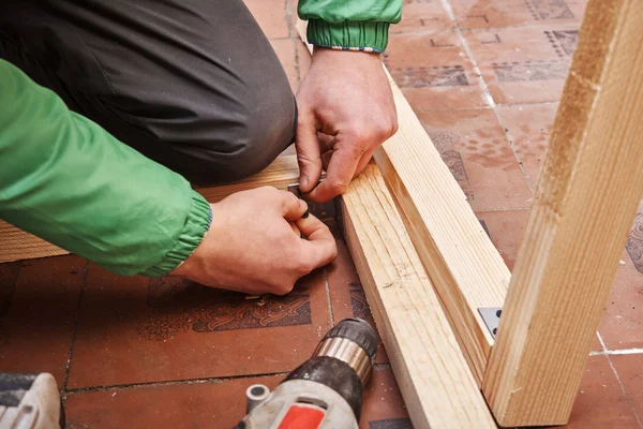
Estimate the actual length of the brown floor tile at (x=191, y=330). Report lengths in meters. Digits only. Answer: 0.267
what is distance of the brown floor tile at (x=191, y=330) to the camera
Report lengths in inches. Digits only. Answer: 41.5
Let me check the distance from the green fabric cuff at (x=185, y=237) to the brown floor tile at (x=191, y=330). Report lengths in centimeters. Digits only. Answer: 14.3
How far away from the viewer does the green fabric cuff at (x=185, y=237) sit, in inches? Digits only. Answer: 37.6
